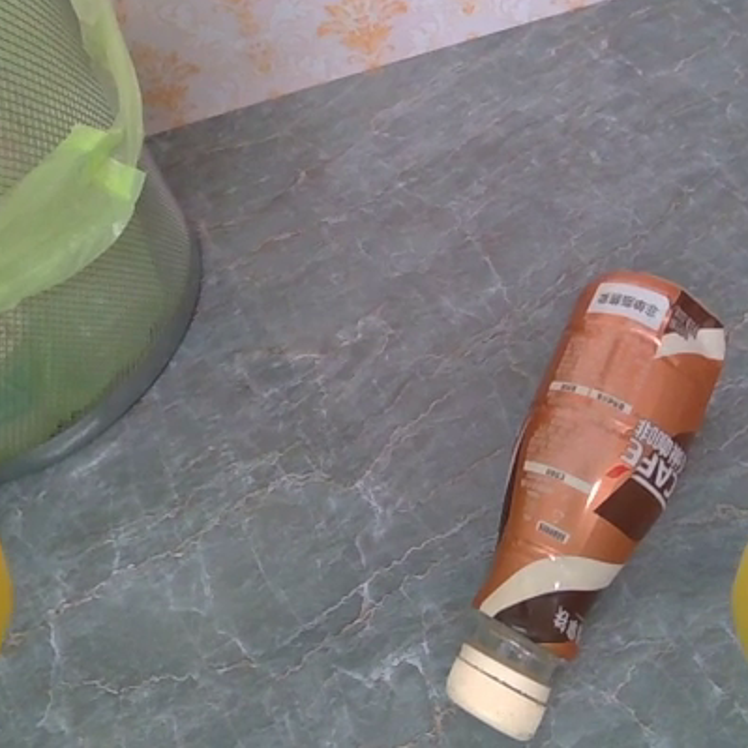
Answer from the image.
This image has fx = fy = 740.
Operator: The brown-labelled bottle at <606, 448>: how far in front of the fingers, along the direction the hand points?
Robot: 5.2 in.
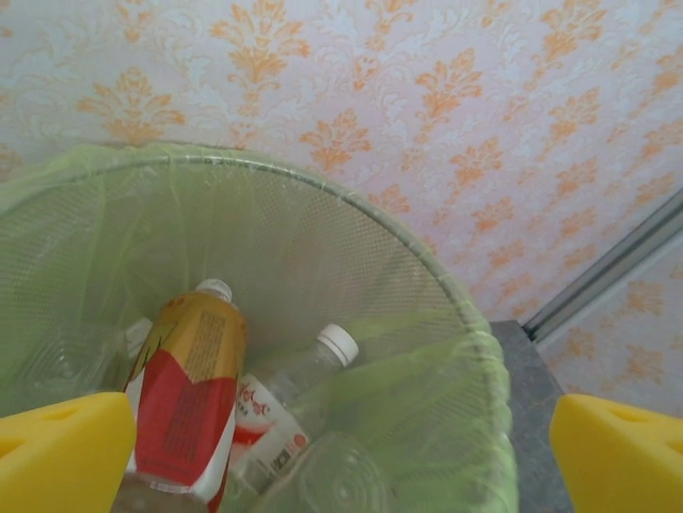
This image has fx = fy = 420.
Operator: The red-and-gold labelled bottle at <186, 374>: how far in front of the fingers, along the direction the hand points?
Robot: 4.4 in.
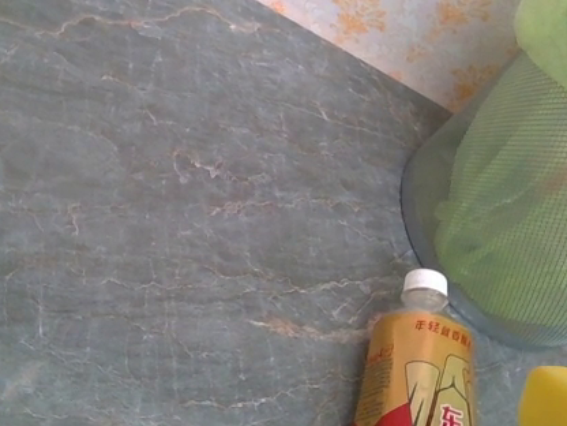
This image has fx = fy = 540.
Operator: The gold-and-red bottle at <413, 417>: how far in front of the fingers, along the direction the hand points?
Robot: 5.8 in.
